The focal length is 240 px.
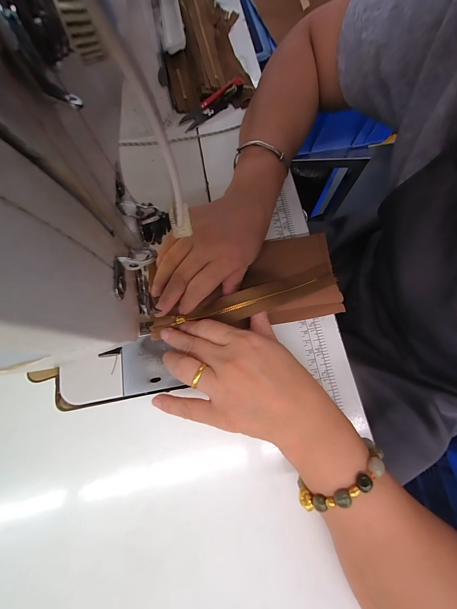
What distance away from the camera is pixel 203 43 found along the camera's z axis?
0.352 m

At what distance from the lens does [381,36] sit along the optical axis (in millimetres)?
204

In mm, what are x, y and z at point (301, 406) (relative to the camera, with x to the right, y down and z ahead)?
(57, 79, 179)

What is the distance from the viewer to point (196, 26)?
0.341 meters

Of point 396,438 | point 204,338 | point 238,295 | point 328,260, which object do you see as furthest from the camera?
point 396,438

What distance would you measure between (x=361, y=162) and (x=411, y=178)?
0.530 metres

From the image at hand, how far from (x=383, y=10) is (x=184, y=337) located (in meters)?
0.340

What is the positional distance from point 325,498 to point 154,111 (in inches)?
17.09

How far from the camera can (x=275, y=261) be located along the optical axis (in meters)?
0.269

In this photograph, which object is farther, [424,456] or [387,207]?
[424,456]

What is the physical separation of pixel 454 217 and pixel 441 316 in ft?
0.286

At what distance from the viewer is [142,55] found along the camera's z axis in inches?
9.60

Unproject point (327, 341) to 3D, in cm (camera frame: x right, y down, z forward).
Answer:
(10.7, 4.1, 24.8)

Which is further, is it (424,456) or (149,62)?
(424,456)

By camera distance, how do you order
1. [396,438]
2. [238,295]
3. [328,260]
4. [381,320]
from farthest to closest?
[381,320] → [396,438] → [328,260] → [238,295]

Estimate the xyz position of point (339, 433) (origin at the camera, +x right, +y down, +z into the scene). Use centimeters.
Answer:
(8.3, 9.6, 17.2)

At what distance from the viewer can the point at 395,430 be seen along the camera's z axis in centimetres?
31.7

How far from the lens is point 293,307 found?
0.255 m

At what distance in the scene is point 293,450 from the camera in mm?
176

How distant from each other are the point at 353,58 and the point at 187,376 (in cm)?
34.5

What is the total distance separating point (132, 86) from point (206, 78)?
124mm

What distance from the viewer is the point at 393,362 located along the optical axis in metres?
0.350

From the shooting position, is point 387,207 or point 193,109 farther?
point 193,109
